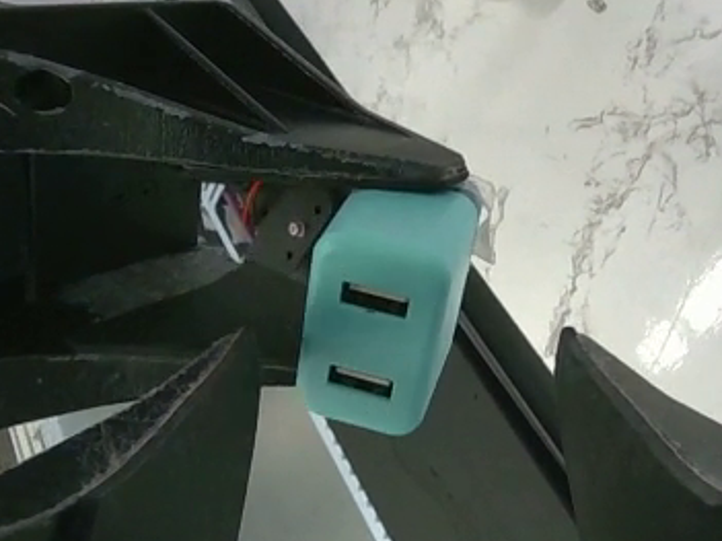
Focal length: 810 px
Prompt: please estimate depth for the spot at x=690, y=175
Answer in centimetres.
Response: 32.8 centimetres

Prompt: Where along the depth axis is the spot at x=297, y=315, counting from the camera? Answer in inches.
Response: 7.5 inches

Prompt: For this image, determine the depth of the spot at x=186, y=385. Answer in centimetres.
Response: 11.9 centimetres

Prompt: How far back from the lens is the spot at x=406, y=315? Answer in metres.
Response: 0.144 metres

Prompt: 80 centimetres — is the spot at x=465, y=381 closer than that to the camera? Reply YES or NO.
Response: YES

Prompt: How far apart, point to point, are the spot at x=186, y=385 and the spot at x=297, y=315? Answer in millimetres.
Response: 74 millimetres

